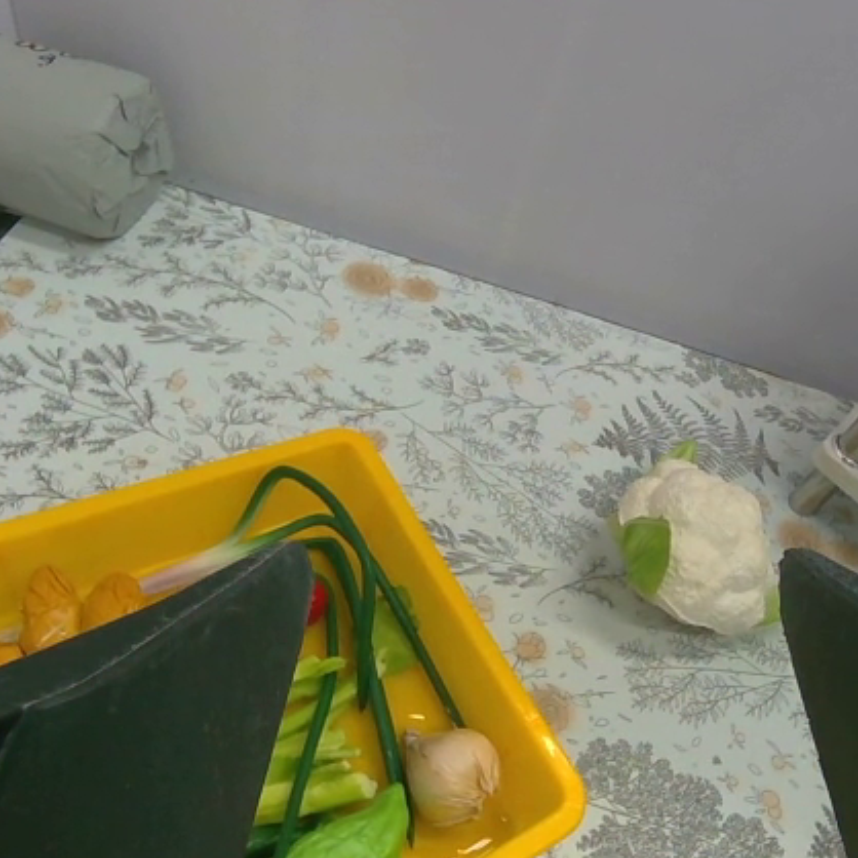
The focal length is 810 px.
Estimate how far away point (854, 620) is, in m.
0.12
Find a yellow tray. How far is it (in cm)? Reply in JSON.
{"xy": [140, 528], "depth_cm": 39.9}
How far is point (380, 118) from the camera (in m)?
0.59
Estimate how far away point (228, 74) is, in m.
0.57
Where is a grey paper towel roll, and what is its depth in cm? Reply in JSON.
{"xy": [48, 134], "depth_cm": 49.7}
